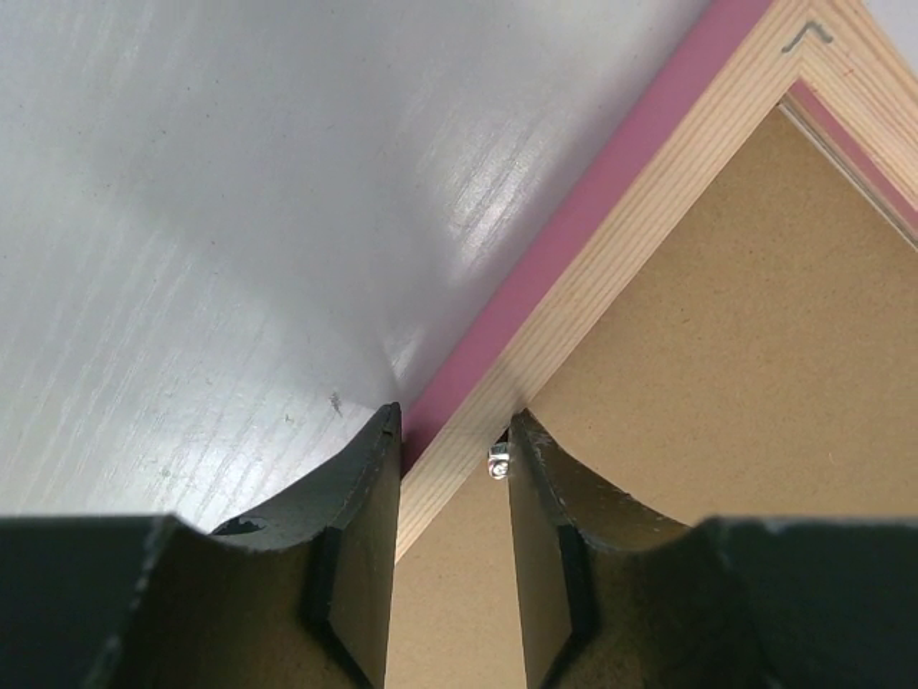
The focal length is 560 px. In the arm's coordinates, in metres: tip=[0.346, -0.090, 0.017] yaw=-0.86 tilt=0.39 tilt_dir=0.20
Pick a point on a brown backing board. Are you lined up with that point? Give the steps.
Brown backing board: at (769, 402)
Going straight down, the gripper lands at: (456, 418)
Gap right in the image ≈ 0.096 m
Gap up in the image ≈ -0.009 m, ignoring height (the point only appears above the landing spot because of the viewpoint)
Image right, in the arm's axes = (cos(yaw), sin(yaw)) = (cos(-0.86), sin(-0.86)) = (0.652, -0.758)
Image up, in the arm's axes = (-sin(yaw), cos(yaw)) = (0.758, 0.652)
Move = gap right × image right + gap up × image up = 0.096 × (0.652, -0.758) + (-0.009) × (0.758, 0.652) = (0.056, -0.079) m
Goal = tip + move = (0.346, -0.090) + (0.056, -0.079) = (0.402, -0.169) m
Length of the move = √(0.056² + (-0.079)²) = 0.097 m
Lined up (within 0.02 m)? 0.097 ≥ 0.02, so no
